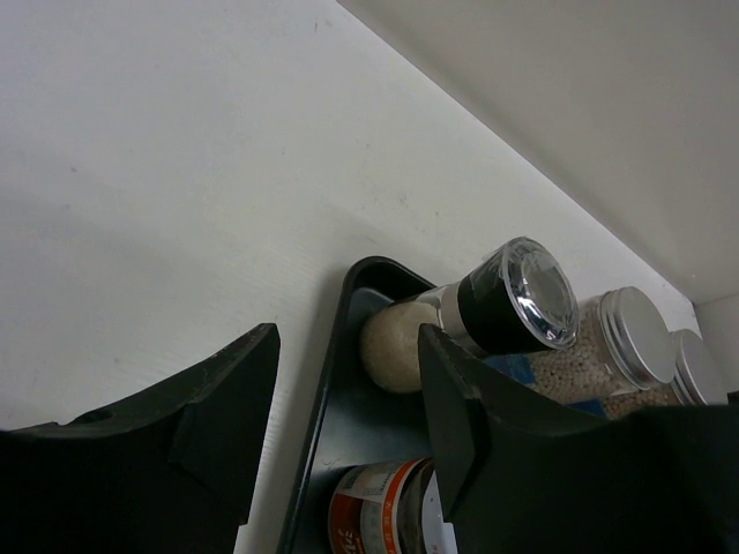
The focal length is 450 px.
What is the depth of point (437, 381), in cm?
11.6
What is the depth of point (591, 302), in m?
0.261
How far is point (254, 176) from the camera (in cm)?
31.9
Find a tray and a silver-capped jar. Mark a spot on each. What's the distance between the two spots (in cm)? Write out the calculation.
Tray: pixel (360, 426), depth ≈ 29.4 cm
Silver-capped jar: pixel (619, 354), depth ≈ 23.9 cm
Offset in the image plane ≈ 14.9 cm
Depth offset = 29.4 - 23.9 = 5.5 cm
Total distance = √(offset in the image plane² + depth offset²) = √(14.9² + 5.5²) = 15.9 cm
